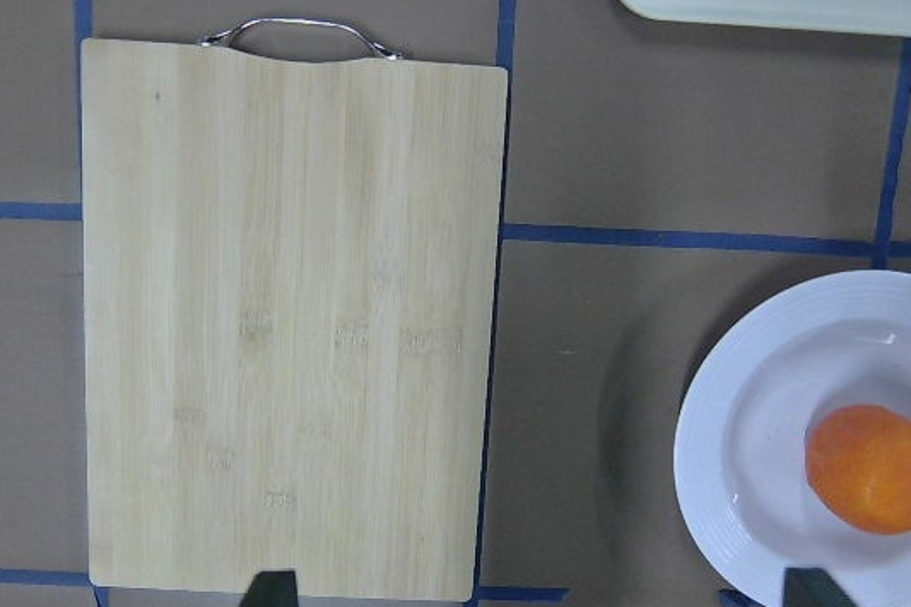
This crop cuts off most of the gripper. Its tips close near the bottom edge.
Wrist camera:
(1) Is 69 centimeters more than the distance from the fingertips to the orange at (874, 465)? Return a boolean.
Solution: true
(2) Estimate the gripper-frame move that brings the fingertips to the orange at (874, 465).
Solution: It's 0.211 meters to the right, 0.064 meters down and 0.280 meters forward in the gripper's frame.
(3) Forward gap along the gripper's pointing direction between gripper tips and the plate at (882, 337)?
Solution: Around 0.326 meters forward.
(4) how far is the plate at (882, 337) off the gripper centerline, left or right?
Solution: I'd say 0.235 meters to the right.
